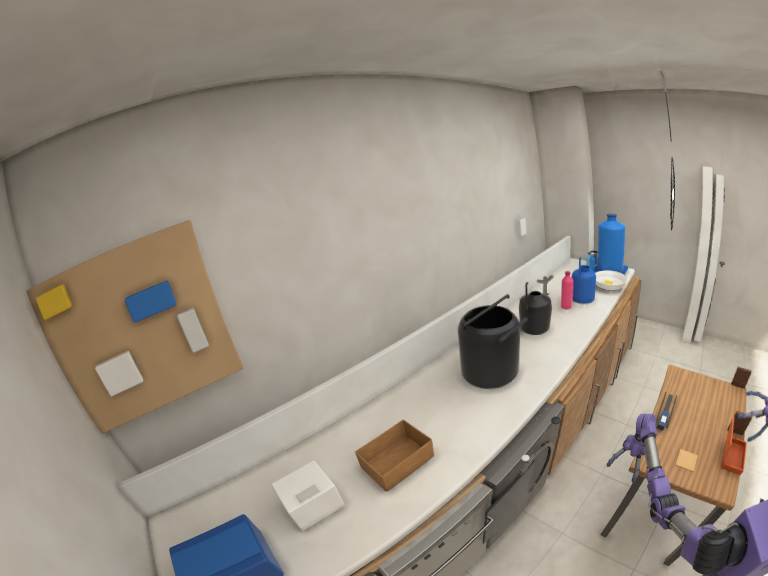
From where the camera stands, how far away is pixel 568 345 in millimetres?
2035

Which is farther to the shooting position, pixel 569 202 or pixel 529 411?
pixel 569 202

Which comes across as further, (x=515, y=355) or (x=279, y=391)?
(x=279, y=391)

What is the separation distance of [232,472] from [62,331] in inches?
45.89

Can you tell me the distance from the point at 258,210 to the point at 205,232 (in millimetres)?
320

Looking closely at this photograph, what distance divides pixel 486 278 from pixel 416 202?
3.833 ft

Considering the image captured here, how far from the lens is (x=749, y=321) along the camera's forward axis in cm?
213.0

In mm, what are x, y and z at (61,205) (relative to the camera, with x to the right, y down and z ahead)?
(-1576, -403, 1019)

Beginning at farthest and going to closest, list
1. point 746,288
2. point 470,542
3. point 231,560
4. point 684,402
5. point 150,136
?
point 746,288
point 684,402
point 150,136
point 470,542
point 231,560

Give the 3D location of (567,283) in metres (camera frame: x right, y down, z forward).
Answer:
(1.486, -0.036, 2.383)

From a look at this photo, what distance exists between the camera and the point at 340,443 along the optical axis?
5.446ft

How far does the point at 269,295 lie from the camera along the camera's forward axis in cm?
183.2

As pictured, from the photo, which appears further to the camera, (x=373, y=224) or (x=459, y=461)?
(x=373, y=224)

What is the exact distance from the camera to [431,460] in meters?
1.449

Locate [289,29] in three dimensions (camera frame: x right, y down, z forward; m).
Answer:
(-0.377, -1.030, 0.991)

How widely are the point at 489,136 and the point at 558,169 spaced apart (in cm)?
111.5

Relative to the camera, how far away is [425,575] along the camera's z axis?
113.3 cm

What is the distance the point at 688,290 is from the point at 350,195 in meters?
4.050

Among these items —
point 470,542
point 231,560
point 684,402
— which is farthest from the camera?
point 684,402

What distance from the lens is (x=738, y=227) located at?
2.048m

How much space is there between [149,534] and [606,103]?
552.5 centimetres

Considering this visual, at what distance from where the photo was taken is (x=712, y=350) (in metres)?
2.434

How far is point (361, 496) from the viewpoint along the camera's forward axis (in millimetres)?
1312
